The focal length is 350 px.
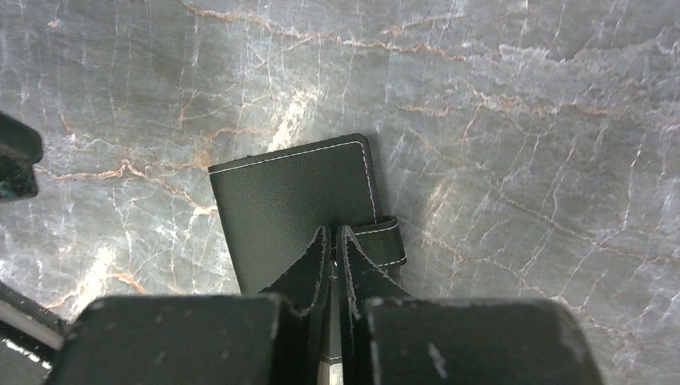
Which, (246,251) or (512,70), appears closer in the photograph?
(512,70)

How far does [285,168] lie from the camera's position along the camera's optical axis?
0.524ft

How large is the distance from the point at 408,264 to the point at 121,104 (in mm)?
170

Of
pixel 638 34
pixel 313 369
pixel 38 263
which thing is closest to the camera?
pixel 313 369

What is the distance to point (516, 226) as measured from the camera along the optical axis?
16.0 cm

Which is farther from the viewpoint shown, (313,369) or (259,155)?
(259,155)

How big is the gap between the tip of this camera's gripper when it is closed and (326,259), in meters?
0.05

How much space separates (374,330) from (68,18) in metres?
0.23

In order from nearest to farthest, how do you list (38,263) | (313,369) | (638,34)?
1. (313,369)
2. (638,34)
3. (38,263)

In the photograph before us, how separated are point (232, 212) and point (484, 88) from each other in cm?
12.9

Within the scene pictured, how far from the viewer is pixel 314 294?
7.7 centimetres

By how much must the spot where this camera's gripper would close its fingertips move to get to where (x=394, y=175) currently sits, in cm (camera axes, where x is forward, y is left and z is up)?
(1.6, -2.8, 2.6)

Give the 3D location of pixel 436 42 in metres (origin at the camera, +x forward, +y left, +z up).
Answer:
(0.152, -0.043, 0.067)

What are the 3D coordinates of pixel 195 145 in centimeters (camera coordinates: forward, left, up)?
(17.8, 7.4, 2.5)

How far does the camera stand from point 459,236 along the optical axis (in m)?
0.17

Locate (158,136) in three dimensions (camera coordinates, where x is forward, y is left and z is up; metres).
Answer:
(0.181, 0.094, 0.030)

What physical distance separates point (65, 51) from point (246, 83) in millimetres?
102

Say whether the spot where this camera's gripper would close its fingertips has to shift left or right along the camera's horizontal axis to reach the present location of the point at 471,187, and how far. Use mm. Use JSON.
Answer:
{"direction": "right", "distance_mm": 63}

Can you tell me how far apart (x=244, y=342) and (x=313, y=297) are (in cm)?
4.5

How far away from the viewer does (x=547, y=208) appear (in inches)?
6.17

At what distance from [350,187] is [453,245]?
5.8 cm

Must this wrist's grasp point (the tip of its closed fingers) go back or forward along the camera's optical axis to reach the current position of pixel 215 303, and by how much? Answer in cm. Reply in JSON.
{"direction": "back", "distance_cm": 11.6}

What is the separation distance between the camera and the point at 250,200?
0.17m

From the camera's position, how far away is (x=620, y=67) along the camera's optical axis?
143 mm

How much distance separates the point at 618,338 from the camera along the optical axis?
162mm

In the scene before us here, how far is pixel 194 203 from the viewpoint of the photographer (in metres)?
0.18

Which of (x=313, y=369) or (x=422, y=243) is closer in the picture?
(x=313, y=369)
